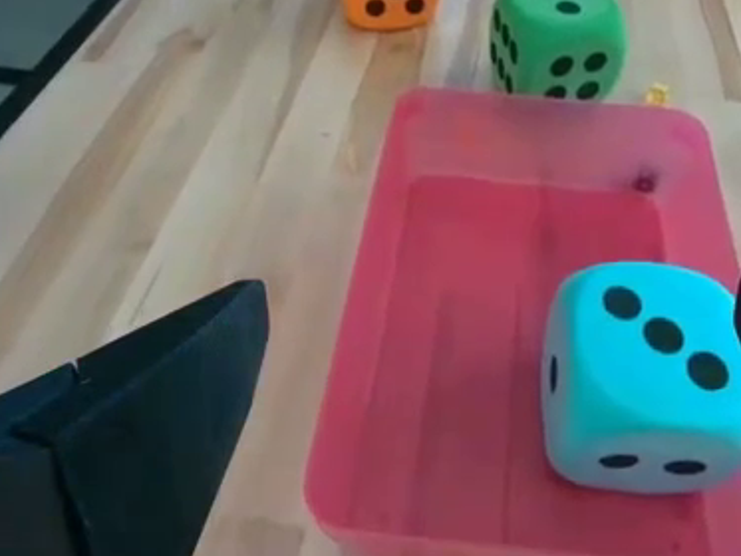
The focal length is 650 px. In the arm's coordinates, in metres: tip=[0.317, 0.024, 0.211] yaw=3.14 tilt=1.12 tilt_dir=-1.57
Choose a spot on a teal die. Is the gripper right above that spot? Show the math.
Teal die: pixel (654, 416)
Where the gripper would land: below the image
Gap right in the image: about 0.065 m
Gap up in the image: about 0.049 m
Image right, in the arm's axes = (cos(yaw), sin(yaw)) = (cos(3.14), sin(3.14)) = (-1.000, 0.002)
Image up, in the arm's axes = (-sin(yaw), cos(yaw)) = (-0.002, -1.000)
Move = gap right * image right + gap up * image up = 0.065 * (-1.000, 0.002) + 0.049 * (-0.002, -1.000) = (-0.065, -0.049) m
New position = tip + move = (0.317, 0.024) + (-0.065, -0.049) = (0.252, -0.025) m
Distance to move = sqrt((-0.065)^2 + (-0.049)^2) = 0.081 m
Lined up (within 0.02 m)? 0.081 >= 0.02, so no
